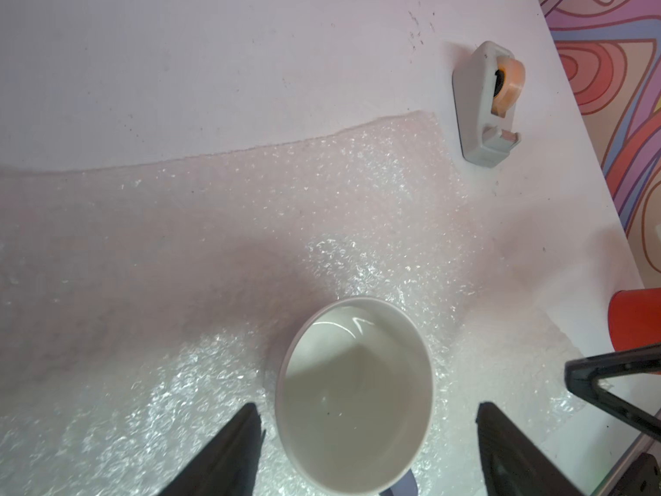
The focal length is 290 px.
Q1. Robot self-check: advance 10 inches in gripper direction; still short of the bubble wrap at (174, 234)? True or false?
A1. False

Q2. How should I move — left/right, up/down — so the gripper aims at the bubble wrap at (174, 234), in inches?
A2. Left 5.0 inches, then up 0.5 inches

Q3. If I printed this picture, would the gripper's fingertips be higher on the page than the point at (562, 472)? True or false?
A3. True

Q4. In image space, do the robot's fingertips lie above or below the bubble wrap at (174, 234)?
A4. Below

